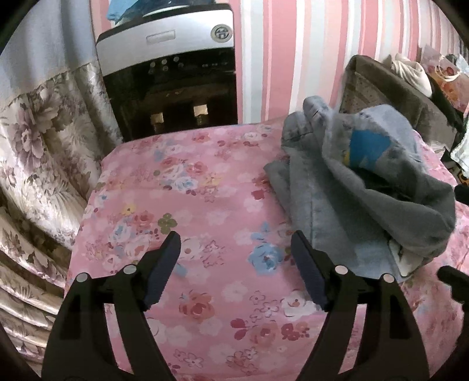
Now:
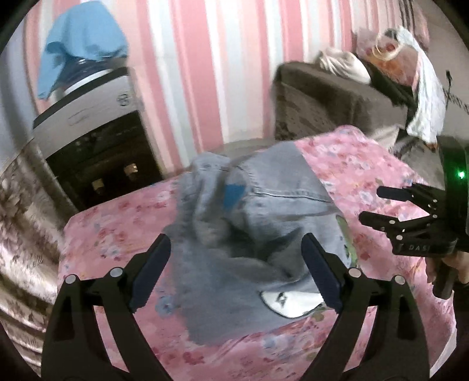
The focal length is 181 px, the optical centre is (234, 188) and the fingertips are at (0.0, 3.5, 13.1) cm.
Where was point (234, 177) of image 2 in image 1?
[363, 122]
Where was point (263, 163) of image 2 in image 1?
[379, 118]
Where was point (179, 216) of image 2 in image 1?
[287, 155]
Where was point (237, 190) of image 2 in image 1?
[376, 137]
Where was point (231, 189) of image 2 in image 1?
[364, 135]
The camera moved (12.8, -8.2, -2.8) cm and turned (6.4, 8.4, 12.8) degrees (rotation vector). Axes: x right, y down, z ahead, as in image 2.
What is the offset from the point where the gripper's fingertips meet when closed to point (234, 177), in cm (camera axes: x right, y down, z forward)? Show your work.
Match in image 1: (363, 122)
Lens distortion: too large to triangulate
Depth ≈ 23.1 cm
Right of the camera = (x - centre x) × depth / focal length = (234 - 234) × 23.1 / 181 = 0.0 cm
Down from the camera = (y - centre y) × depth / focal length = (177 - 188) × 23.1 / 181 = -1.4 cm
Offset = (right, down, depth) - fingertips = (0.0, -1.4, 23.1) - (0.0, 3.5, 13.1) = (0.0, -4.9, 10.0) cm
Between the fingers? no
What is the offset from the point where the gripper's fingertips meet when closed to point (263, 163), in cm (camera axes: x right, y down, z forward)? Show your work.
Match in image 1: (379, 118)
Lens distortion: too large to triangulate
Depth ≈ 24.4 cm
Right of the camera = (x - centre x) × depth / focal length = (263 - 234) × 24.4 / 181 = 3.9 cm
Down from the camera = (y - centre y) × depth / focal length = (163 - 188) × 24.4 / 181 = -3.4 cm
Offset = (right, down, depth) - fingertips = (3.9, -3.4, 24.4) - (0.0, 3.5, 13.1) = (3.9, -6.9, 11.3) cm
Between the fingers? no
